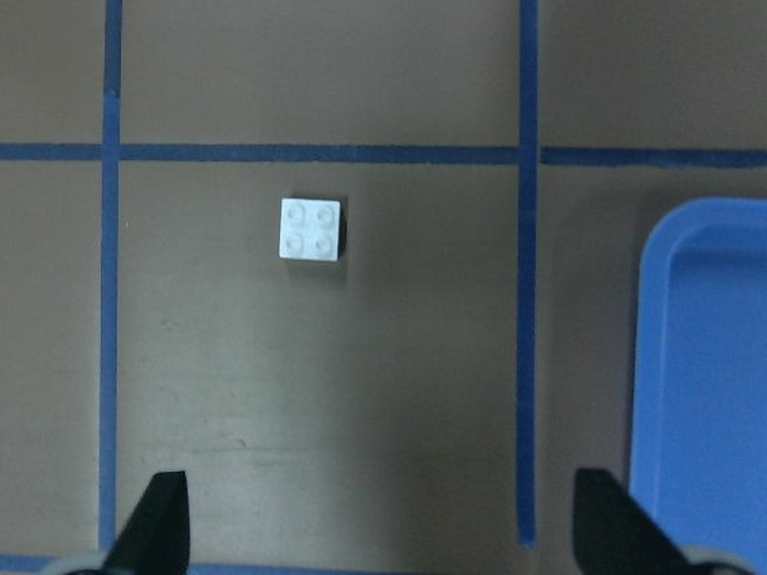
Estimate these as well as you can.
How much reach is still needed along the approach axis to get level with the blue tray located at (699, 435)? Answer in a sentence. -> In the gripper's forward direction, the gap from the tips to the blue tray measures 18.6 centimeters.
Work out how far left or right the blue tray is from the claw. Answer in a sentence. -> Compared with the fingertips, the blue tray sits off to the side by 18.9 centimeters to the right.
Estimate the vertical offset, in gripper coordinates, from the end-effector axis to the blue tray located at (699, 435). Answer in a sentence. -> In the gripper frame, the vertical correction needed to align with the blue tray located at (699, 435) is 6.7 centimeters down.
